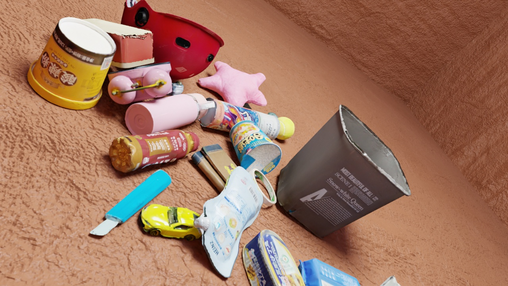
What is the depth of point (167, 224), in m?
0.542
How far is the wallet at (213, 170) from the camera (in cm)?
73.2
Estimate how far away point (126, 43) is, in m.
0.661
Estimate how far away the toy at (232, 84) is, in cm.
99.5
